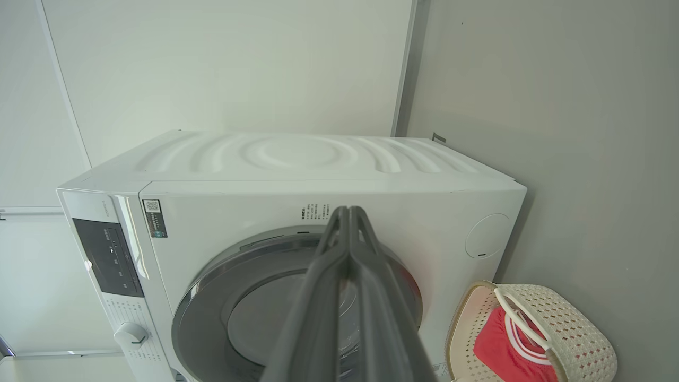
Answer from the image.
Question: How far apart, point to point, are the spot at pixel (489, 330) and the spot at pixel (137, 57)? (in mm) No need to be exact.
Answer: Approx. 995 millimeters

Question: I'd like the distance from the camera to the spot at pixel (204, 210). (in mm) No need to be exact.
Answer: Approx. 297 millimeters

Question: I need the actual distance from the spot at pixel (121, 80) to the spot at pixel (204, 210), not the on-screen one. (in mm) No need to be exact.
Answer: Approx. 643 millimeters

